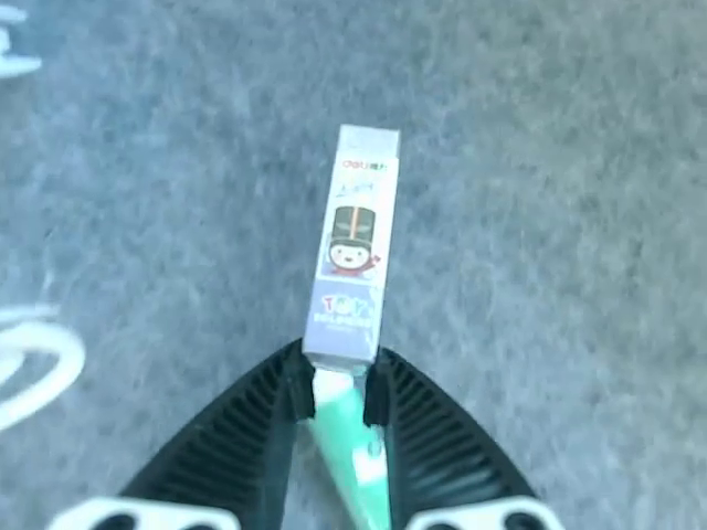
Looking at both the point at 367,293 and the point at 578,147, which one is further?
the point at 578,147

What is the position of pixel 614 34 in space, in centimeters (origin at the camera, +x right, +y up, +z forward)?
(8.6, 8.0, 17.3)

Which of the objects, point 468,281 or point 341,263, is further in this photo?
point 468,281

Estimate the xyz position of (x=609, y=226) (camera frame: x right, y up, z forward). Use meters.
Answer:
(0.082, 0.013, 0.170)

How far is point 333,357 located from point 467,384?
0.220 ft

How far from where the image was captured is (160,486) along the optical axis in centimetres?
8.0

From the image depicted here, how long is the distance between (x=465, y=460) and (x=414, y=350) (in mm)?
76

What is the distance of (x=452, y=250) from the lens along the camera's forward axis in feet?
0.55

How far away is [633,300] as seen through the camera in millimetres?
170

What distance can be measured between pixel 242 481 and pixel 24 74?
15.2 cm

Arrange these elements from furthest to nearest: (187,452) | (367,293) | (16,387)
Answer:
(16,387)
(367,293)
(187,452)

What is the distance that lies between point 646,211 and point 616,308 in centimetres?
3.5

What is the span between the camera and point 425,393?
108mm

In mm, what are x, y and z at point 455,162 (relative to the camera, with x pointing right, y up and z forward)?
(30, 35, 167)

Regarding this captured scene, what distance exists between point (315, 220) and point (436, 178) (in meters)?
0.04

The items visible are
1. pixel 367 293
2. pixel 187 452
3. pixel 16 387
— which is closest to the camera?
pixel 187 452

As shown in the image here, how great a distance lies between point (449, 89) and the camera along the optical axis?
0.553 ft

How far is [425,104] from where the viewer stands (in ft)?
0.55

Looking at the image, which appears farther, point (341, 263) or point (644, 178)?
point (644, 178)

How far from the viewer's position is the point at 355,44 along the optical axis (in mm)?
167

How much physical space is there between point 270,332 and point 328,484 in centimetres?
5.2

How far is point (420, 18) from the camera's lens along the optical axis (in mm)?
169

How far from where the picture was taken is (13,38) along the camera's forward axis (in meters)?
0.16
